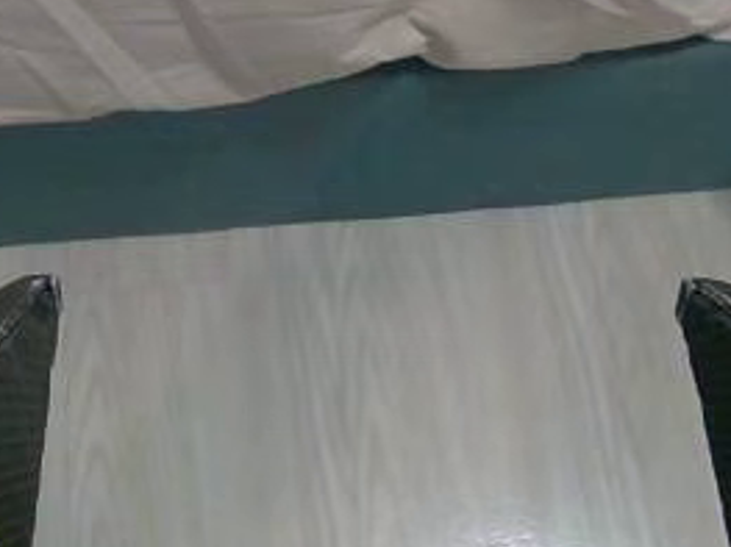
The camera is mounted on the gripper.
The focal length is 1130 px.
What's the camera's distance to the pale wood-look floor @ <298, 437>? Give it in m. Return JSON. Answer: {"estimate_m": 0.769}
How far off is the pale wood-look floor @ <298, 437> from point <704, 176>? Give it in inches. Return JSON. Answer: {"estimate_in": 13.5}
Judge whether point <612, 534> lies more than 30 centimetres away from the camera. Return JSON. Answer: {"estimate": true}
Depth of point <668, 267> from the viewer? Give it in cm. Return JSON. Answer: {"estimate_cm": 83.3}
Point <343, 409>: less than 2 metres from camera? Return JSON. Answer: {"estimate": true}
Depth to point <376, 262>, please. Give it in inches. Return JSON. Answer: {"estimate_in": 32.3}
